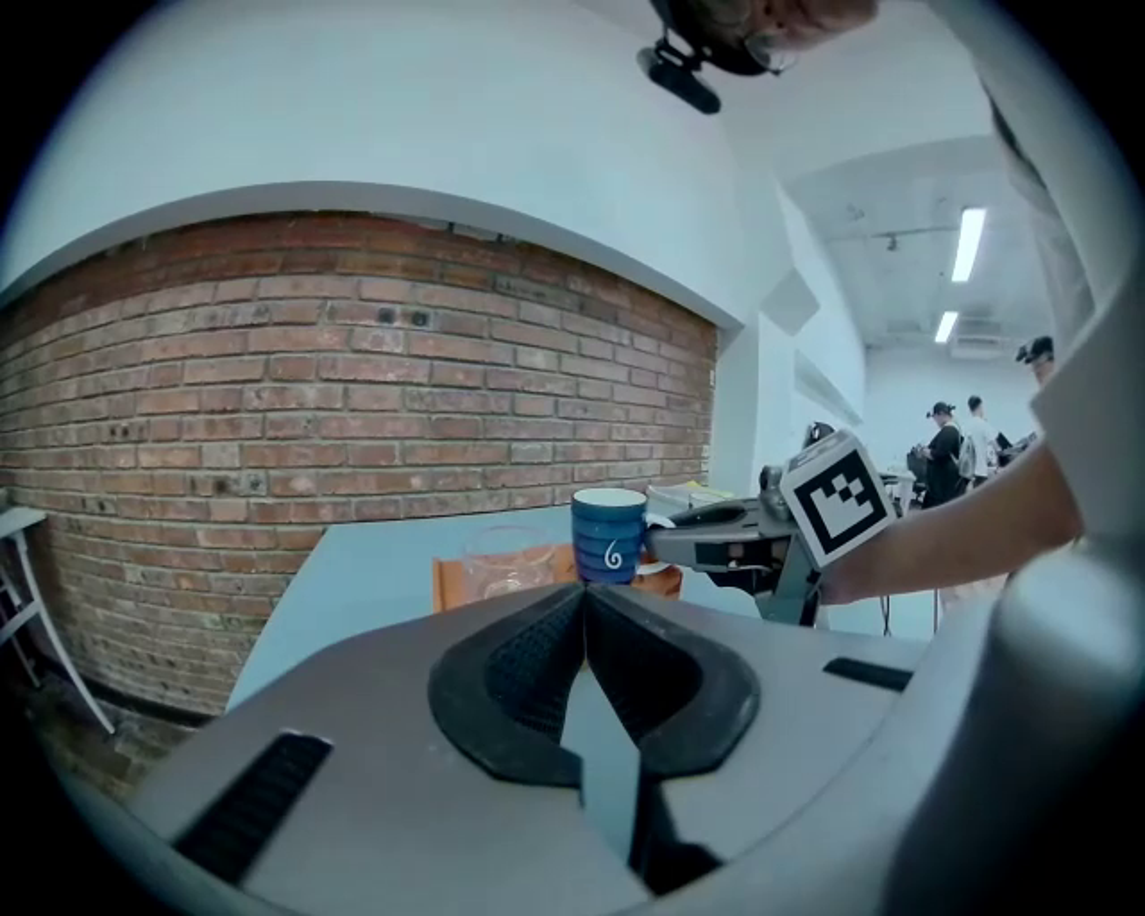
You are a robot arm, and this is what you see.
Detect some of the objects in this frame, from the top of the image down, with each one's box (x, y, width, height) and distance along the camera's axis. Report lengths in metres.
- blue mug: [571, 488, 103, 95], 0.231 m
- orange tray: [433, 544, 249, 68], 0.248 m

